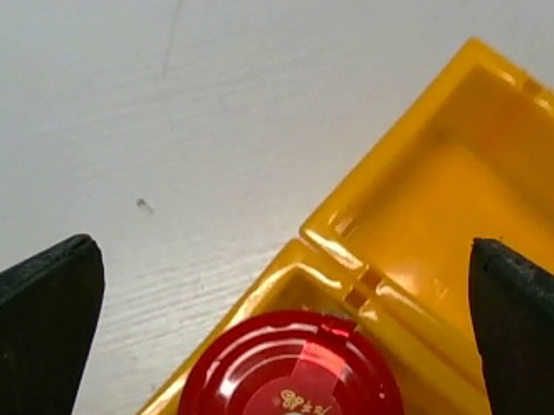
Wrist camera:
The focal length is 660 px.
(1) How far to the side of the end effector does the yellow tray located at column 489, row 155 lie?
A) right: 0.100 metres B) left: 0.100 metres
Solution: A
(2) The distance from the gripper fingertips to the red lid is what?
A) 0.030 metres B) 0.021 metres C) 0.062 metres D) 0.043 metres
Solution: C
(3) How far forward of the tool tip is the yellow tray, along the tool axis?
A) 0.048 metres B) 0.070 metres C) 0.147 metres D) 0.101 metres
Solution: C
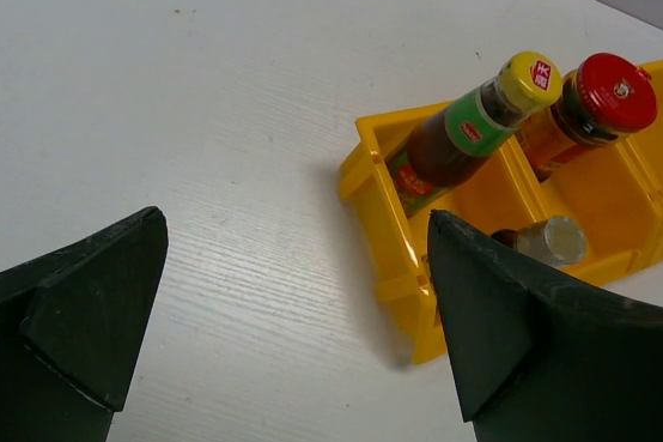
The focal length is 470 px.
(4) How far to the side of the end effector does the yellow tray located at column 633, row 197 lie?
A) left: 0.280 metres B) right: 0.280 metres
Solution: B
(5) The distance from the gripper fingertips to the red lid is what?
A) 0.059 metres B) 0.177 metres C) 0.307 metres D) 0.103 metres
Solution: C
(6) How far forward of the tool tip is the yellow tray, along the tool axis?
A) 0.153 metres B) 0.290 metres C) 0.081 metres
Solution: A
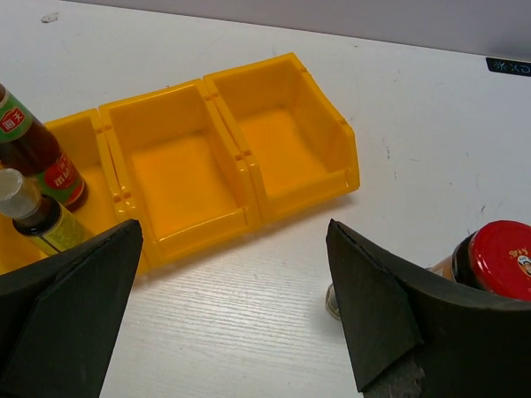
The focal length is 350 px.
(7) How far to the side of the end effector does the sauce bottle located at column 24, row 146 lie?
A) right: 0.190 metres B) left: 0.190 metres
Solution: B
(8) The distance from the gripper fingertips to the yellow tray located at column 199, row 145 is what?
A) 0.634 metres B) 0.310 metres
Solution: B
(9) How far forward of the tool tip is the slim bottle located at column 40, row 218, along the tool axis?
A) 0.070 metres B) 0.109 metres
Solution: A
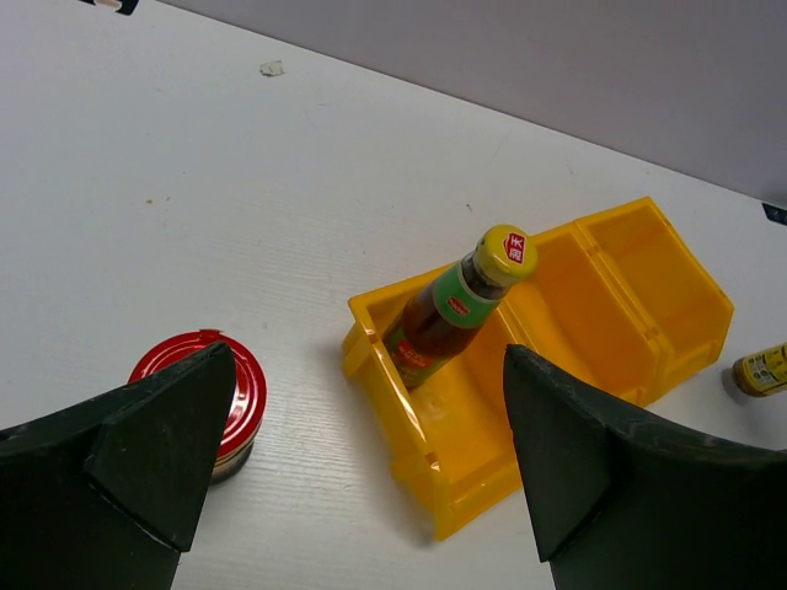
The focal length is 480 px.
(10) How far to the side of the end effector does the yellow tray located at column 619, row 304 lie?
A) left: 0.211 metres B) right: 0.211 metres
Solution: B
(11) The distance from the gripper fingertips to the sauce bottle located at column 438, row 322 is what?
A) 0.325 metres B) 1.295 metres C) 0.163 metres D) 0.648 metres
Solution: C
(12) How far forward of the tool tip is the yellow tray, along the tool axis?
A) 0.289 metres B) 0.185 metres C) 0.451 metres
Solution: B
